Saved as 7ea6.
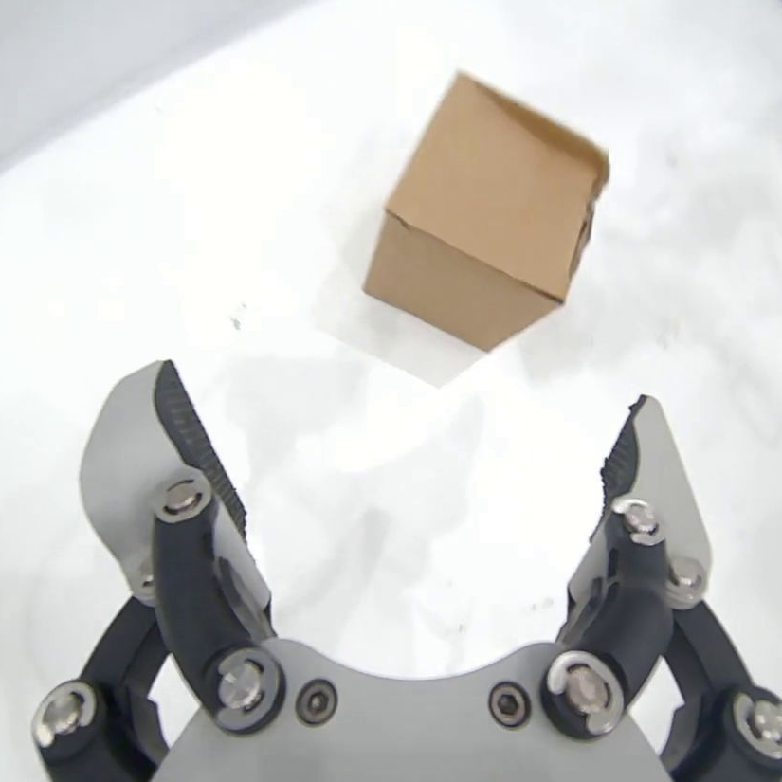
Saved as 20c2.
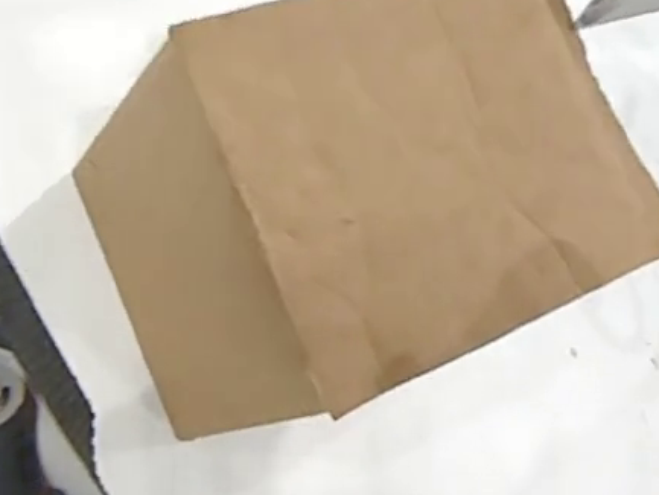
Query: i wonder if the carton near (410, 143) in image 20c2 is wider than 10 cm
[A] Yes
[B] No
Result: [B]
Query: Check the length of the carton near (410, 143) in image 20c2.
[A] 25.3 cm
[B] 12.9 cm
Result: [B]
